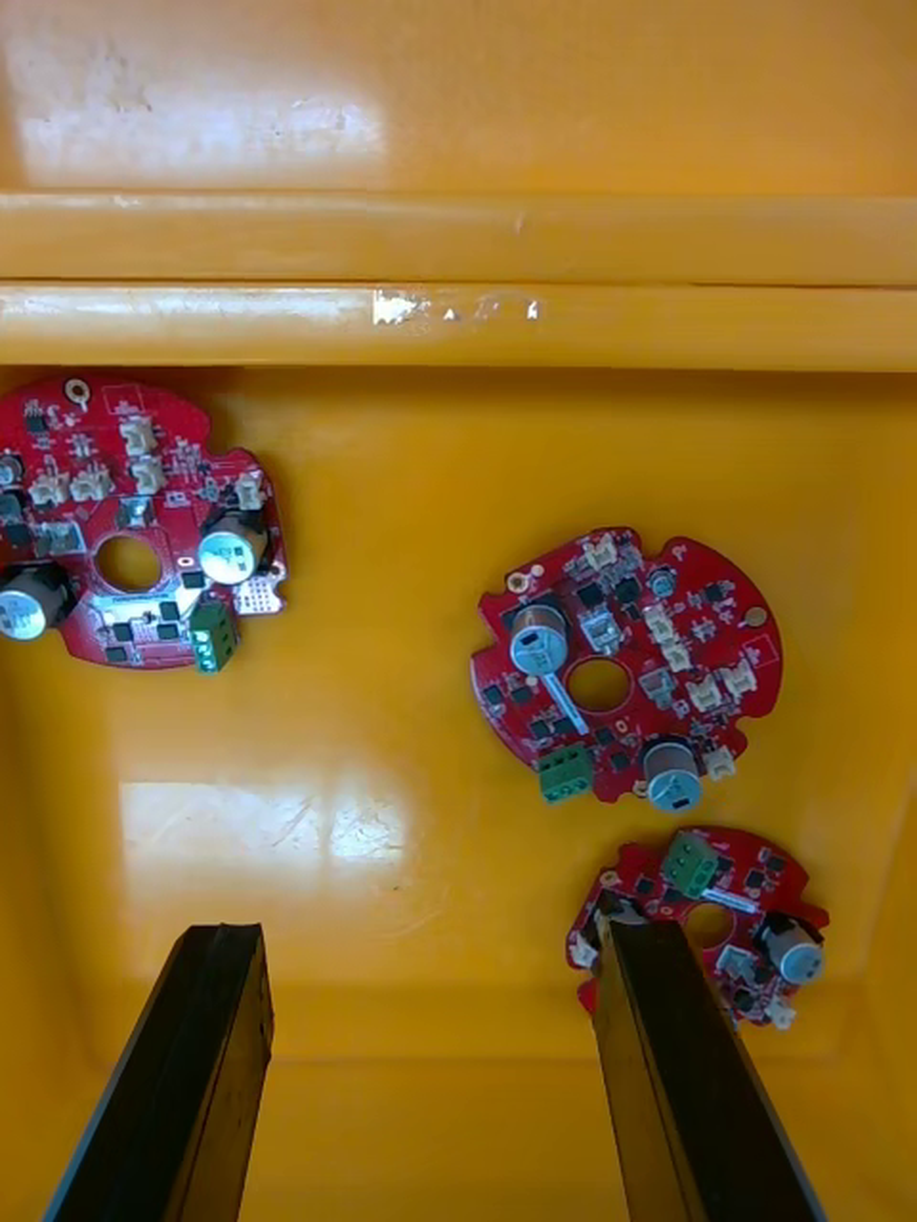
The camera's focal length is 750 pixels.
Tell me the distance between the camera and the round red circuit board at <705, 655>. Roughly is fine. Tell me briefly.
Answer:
I'd say 22 cm.
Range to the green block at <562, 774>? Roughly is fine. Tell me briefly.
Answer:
It's roughly 23 cm from the lens.
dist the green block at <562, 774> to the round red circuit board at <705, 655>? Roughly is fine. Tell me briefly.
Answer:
About 6 cm.
